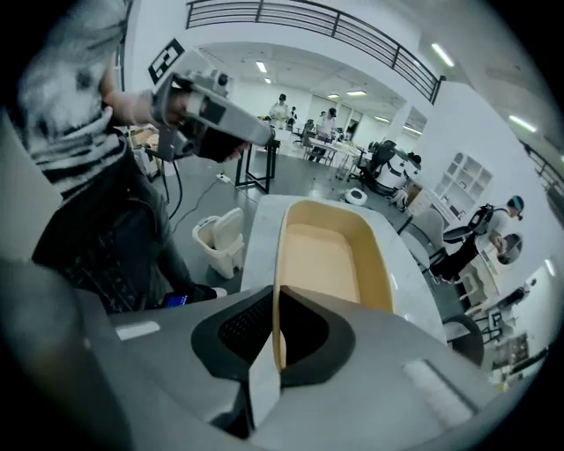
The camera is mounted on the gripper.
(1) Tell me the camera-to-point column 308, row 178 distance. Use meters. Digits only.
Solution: 2.29
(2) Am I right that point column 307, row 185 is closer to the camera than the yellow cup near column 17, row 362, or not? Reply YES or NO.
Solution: Not in view
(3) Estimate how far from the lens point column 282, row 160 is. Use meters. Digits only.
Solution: 2.68
